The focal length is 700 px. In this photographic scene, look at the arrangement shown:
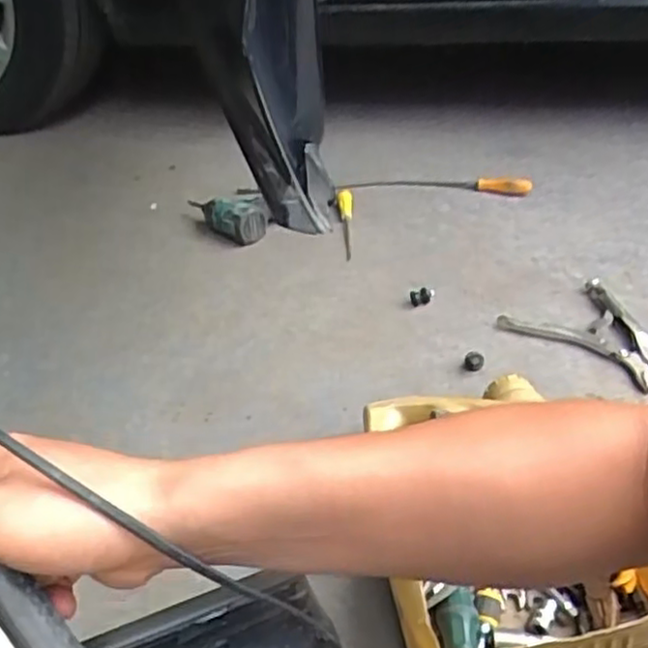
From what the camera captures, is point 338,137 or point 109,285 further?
point 338,137

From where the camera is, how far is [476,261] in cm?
104.0

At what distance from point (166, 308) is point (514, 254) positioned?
517 millimetres

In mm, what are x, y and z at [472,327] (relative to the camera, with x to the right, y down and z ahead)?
(194, 4, 913)

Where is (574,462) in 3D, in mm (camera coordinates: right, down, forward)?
(114, 63, 319)

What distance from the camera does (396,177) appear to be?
1.33 m

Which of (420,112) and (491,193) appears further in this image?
(420,112)

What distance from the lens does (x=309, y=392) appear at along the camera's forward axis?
0.82 metres

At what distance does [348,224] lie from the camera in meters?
1.15

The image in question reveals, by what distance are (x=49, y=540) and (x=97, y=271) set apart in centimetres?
83.2

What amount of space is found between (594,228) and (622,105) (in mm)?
720

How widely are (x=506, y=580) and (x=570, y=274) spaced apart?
0.74 meters

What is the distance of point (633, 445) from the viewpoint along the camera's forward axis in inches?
12.62

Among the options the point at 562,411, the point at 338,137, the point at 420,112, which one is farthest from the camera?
the point at 420,112

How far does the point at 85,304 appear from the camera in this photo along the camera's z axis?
999mm

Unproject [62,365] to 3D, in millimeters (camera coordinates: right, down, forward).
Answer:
(-332, 52, 901)

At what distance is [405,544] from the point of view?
1.053ft

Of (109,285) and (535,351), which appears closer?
(535,351)

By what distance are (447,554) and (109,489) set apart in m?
0.15

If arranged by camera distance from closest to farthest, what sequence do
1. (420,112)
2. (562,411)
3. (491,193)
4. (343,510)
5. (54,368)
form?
(343,510)
(562,411)
(54,368)
(491,193)
(420,112)

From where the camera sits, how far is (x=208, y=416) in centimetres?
80.2

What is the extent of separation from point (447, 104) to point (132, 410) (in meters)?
1.10

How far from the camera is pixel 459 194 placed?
4.089 feet
